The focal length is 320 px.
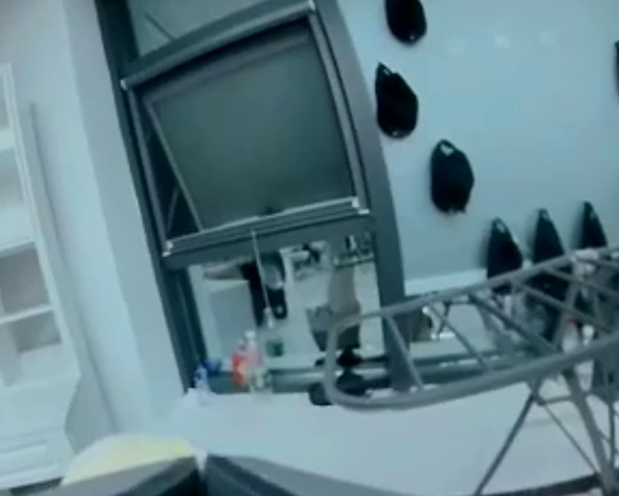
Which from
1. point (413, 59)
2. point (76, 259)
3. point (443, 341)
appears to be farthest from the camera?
point (443, 341)

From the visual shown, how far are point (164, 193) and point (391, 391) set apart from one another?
1246mm

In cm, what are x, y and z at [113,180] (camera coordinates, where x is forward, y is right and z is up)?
(109.3, -72.3, 28.7)

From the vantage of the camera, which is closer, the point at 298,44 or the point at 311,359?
the point at 298,44

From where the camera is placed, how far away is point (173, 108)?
1.35 metres

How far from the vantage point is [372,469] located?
100.8cm

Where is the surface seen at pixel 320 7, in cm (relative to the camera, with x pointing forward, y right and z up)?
(110.6, 9.2, 85.8)

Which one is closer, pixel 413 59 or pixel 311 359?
pixel 413 59

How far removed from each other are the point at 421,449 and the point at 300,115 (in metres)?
1.31

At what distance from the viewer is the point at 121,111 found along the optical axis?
1.20 m

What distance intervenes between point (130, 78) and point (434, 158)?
1229 millimetres

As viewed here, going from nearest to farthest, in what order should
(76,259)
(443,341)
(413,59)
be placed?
(76,259), (413,59), (443,341)

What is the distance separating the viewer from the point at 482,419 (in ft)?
3.79

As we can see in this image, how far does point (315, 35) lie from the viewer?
3.742 ft

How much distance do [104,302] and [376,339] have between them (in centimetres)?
113.6

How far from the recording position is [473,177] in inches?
48.55

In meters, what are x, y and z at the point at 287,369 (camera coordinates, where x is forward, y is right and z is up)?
(1.429, -0.077, -0.545)

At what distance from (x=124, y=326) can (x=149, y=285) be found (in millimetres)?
225

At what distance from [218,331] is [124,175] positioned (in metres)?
0.86

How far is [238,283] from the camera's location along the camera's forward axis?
4.892 ft

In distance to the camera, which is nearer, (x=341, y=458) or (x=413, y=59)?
(x=341, y=458)

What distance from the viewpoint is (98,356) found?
1059mm

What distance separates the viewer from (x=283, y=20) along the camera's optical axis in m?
1.14
